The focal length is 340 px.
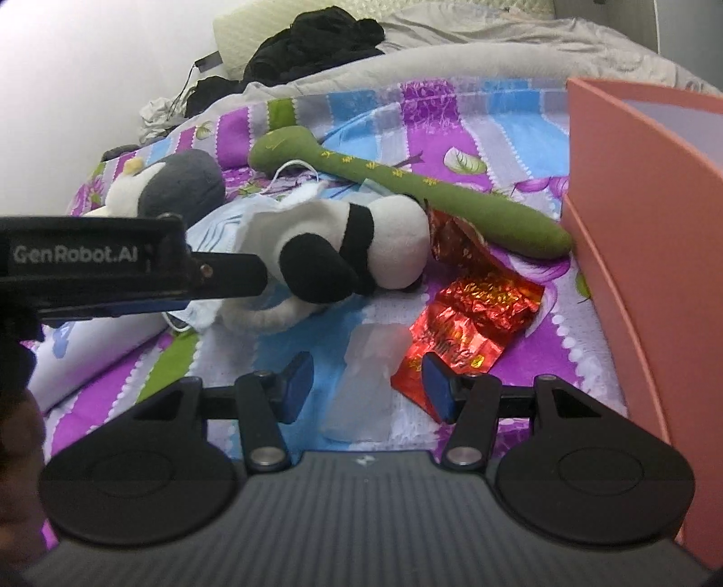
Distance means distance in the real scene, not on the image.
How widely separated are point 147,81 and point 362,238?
2.025 metres

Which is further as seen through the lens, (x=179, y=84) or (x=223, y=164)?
(x=179, y=84)

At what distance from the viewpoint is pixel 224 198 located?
356mm

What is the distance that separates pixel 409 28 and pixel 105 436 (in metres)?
0.987

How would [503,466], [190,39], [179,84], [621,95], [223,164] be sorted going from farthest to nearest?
[179,84] > [190,39] > [223,164] > [621,95] > [503,466]

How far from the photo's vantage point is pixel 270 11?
126.8 centimetres

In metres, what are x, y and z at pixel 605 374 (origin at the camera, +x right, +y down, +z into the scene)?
(0.119, 0.048, 0.132)

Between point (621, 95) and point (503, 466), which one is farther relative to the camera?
point (621, 95)

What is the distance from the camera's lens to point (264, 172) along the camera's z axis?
1.432 ft

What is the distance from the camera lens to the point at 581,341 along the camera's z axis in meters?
0.153

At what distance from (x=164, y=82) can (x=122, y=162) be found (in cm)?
147.9

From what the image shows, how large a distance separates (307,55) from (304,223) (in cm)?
79.4

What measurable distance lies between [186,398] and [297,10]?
1.859 meters

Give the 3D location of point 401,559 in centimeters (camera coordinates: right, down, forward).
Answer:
(0.5, 3.8, 3.4)

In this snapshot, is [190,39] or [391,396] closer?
[391,396]

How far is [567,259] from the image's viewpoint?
0.197 metres

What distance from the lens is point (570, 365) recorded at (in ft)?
0.479

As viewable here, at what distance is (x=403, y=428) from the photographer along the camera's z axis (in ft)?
0.480

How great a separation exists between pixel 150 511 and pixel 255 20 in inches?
77.22

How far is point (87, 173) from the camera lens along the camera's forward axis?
1.030 m

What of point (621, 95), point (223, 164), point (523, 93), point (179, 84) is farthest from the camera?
point (179, 84)

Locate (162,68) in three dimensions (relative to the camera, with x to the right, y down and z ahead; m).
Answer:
(-1.233, -1.270, 1.447)

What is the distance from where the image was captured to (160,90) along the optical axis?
146.5 centimetres
